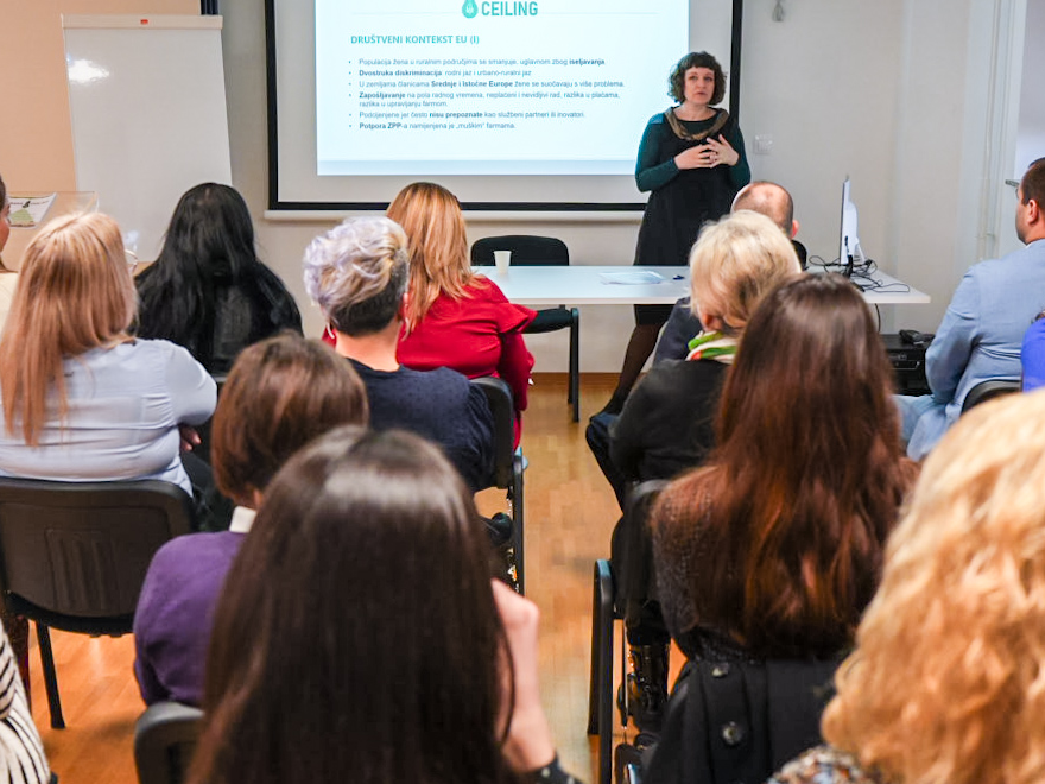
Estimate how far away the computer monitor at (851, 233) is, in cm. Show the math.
Endpoints: (843, 181), (860, 270)
Real size ~ 33.0 cm
Size in the image = sqrt((860 - 843)**2 + (270 - 181)**2) = 91 px
Focal length ~ 1420 px
Distance = focal length * real size / size in the image = 1420 * 33.0 / 91 = 514.9 cm
